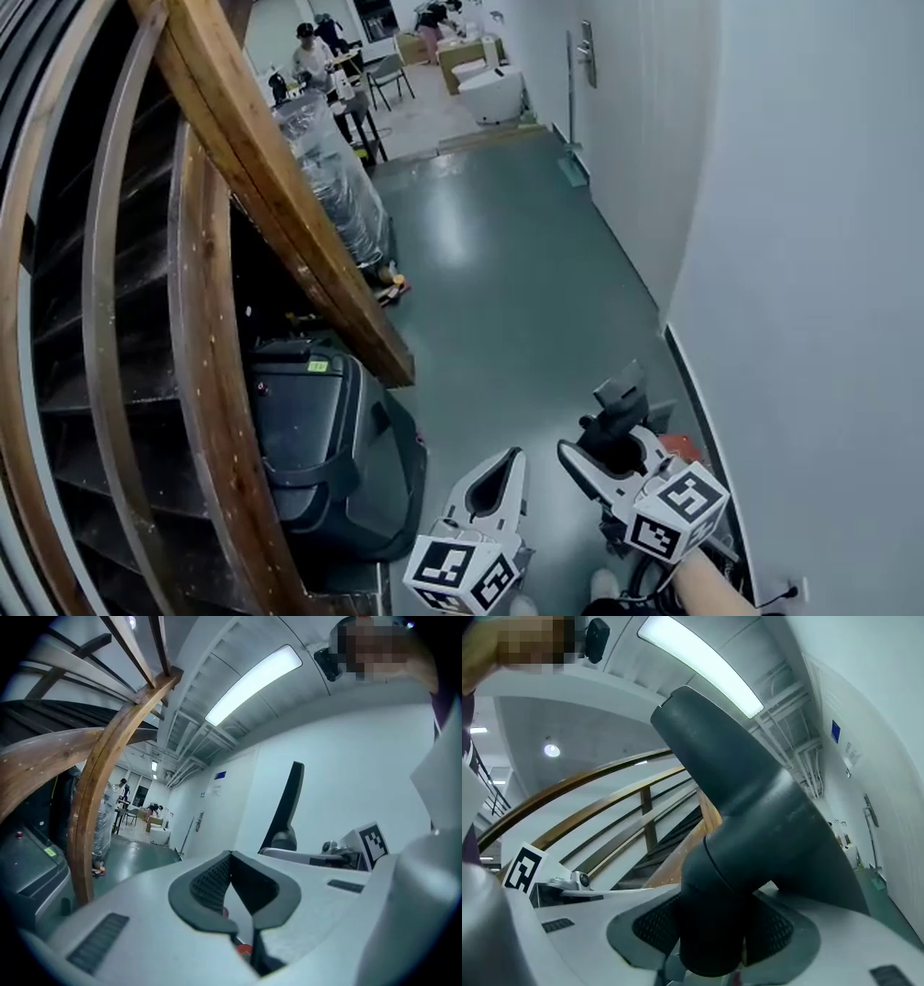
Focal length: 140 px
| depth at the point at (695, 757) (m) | 0.084 |
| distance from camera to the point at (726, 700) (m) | 1.378 |
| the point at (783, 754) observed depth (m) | 1.909 |
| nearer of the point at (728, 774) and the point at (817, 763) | point at (728, 774) |
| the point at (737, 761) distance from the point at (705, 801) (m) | 1.063 |
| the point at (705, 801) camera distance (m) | 1.130 |
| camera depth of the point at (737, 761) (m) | 0.071 |
